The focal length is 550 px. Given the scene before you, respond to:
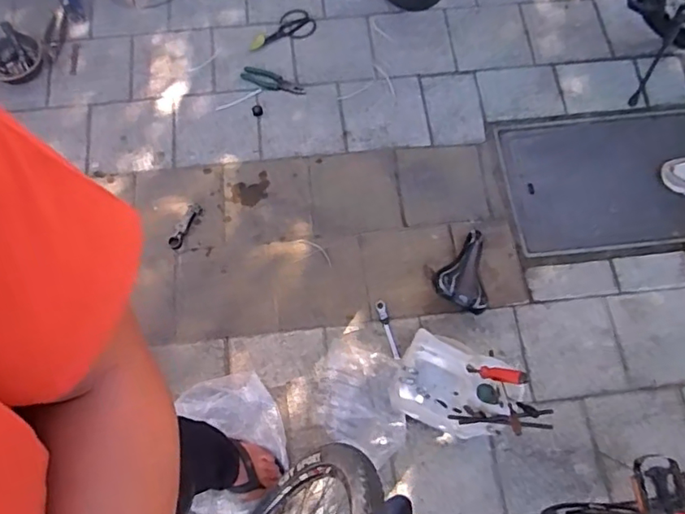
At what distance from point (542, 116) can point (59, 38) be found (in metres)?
1.454

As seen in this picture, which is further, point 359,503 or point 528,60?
point 528,60

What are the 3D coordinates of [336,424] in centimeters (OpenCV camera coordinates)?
(-1.3, 37.7, 124.2)

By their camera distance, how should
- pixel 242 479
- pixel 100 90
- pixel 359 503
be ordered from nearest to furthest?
pixel 359 503, pixel 242 479, pixel 100 90

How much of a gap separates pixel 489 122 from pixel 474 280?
498 millimetres

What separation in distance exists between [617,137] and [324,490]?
49.35 inches

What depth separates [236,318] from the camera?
1.410m

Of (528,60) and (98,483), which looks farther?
(528,60)

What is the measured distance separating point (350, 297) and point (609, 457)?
2.314 feet

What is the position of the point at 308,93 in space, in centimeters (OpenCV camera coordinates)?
(-10.1, -48.1, 162.5)

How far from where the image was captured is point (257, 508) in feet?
3.893

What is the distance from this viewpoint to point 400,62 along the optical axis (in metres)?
1.655

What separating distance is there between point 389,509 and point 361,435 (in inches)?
18.36

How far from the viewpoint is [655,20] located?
1551mm

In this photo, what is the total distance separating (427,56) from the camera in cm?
166.4

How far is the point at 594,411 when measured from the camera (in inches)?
52.15

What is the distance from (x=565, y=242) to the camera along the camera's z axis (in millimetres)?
1491

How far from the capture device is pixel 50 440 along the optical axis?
0.319 metres

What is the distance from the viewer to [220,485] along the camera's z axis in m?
1.206

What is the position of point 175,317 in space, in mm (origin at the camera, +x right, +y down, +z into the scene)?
(-428, 155, 1406)

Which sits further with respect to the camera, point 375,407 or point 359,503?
point 375,407

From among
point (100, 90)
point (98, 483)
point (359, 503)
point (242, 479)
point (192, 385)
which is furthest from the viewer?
point (100, 90)

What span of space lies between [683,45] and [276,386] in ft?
5.113
